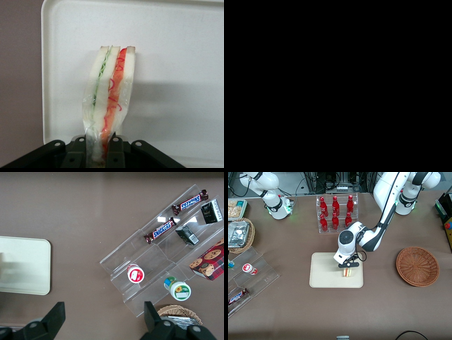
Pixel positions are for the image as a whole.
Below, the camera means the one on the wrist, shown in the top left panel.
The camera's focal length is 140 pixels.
Depth reading at the sandwich at (x=110, y=94)?
Options: 0.140 m | 0.292 m | 0.067 m | 0.032 m
0.140 m
For this image, determine the depth of pixel (x=177, y=149).
Options: 0.156 m | 0.103 m | 0.357 m | 0.236 m
0.236 m
What distance is there between the sandwich at (x=110, y=94) and pixel (x=105, y=9)?
Options: 0.064 m | 0.030 m | 0.136 m | 0.290 m
0.136 m
How far is pixel (x=154, y=50) from pixel (x=15, y=65)?
Options: 0.400 m | 0.126 m | 0.225 m | 0.710 m
0.225 m
If you measured from the camera, would pixel (x=15, y=65) or pixel (x=74, y=159) be closer?
Options: pixel (x=74, y=159) | pixel (x=15, y=65)
pixel (x=74, y=159)
How much is the distance from pixel (x=177, y=149) to pixel (x=42, y=131)?
Options: 0.241 m | 0.391 m
0.241 m
Find the distance between pixel (x=105, y=9) and the camera.
Options: 0.101 m | 0.200 m
0.200 m
